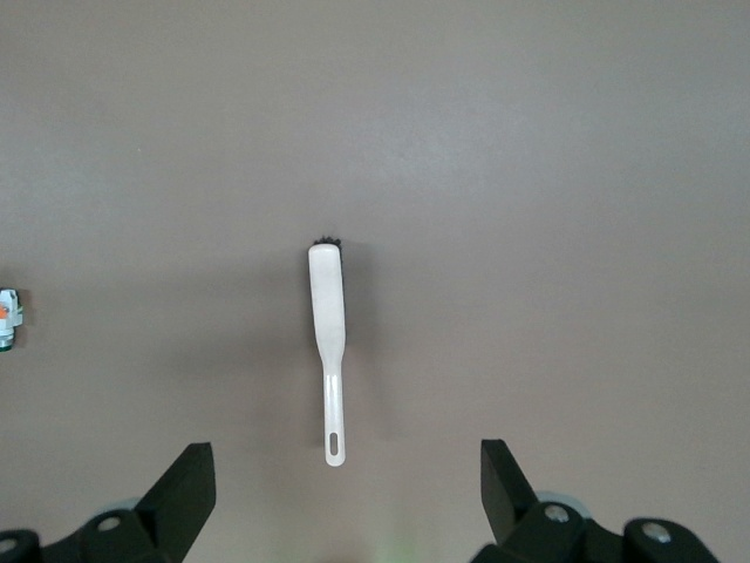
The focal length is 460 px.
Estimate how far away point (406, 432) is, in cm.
64.8
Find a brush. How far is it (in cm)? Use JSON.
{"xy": [324, 255], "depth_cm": 55.4}
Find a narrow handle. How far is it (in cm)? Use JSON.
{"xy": [334, 398], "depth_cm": 60.1}
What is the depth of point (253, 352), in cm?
62.4
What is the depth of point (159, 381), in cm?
63.0
